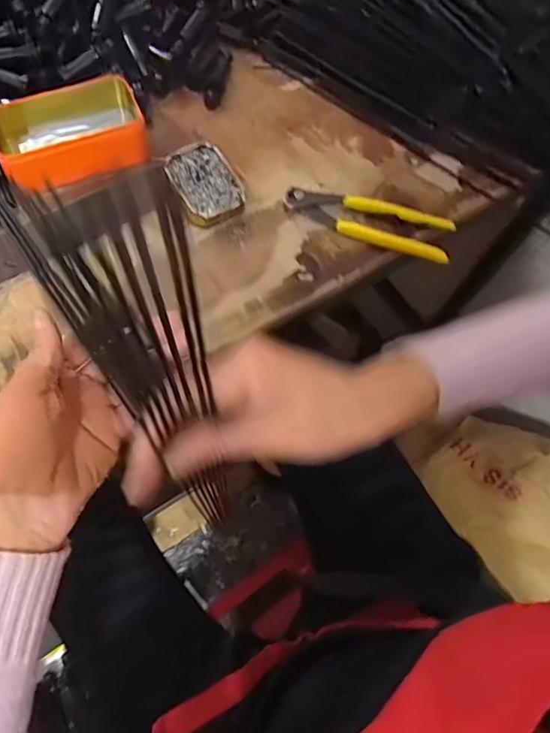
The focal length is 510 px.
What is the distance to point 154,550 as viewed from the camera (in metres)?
0.506

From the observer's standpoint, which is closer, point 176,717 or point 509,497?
point 176,717

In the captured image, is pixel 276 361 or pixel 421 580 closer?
pixel 276 361

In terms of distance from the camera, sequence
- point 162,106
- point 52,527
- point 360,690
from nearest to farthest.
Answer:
point 52,527
point 360,690
point 162,106

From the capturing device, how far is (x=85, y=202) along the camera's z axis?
0.476 meters

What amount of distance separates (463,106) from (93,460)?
0.508 meters

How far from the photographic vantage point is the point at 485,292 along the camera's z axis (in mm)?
994

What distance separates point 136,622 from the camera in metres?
0.469

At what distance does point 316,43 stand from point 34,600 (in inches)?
24.01

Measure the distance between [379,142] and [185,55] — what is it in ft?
0.784

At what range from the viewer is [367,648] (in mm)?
467

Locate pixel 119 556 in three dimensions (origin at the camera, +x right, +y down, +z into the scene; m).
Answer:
(-0.147, 0.178, 0.479)

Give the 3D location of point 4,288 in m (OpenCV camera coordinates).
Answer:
(-0.247, -0.071, 0.447)

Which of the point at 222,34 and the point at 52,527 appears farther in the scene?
the point at 222,34

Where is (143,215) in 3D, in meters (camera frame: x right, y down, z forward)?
(-0.130, -0.149, 0.493)

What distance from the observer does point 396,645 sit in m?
0.465

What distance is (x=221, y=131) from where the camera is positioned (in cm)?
54.7

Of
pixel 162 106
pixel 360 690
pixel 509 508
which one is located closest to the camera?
pixel 360 690

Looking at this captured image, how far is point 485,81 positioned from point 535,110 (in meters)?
0.058

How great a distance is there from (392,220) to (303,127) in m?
0.148

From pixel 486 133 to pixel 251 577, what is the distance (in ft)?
2.882

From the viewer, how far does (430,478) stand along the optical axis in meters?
0.905

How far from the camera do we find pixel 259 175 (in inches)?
20.73
